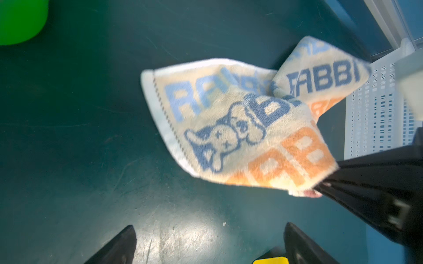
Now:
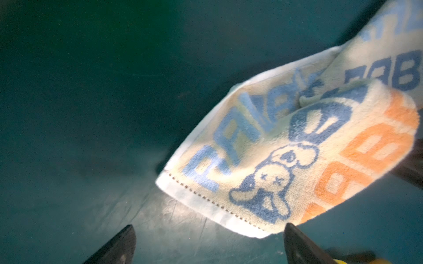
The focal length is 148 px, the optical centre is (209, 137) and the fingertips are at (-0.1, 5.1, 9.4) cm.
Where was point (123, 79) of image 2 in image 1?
[42, 132]
